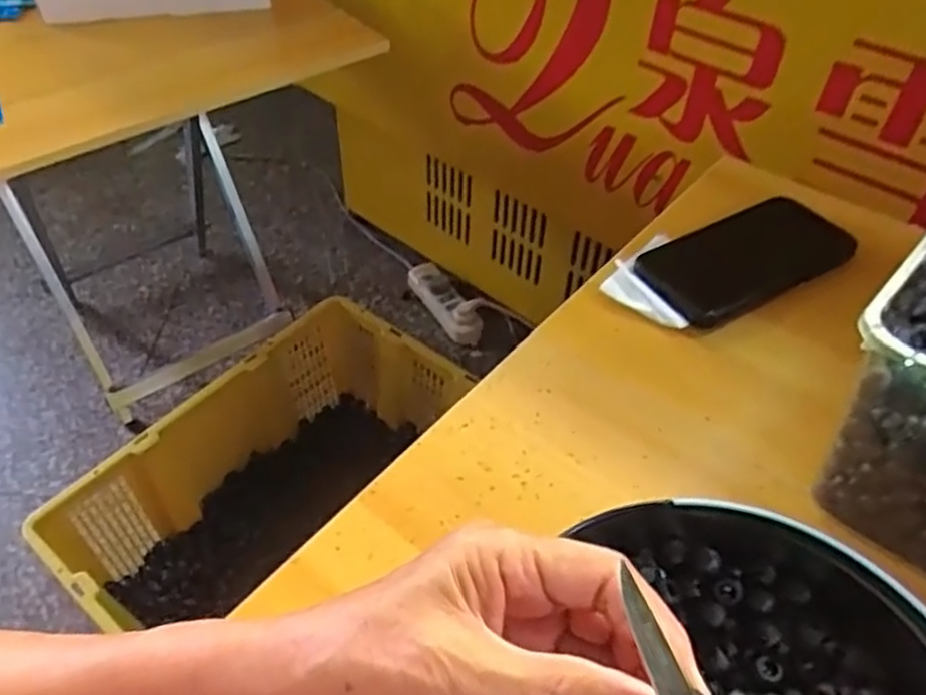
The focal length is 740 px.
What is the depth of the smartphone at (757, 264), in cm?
56.3
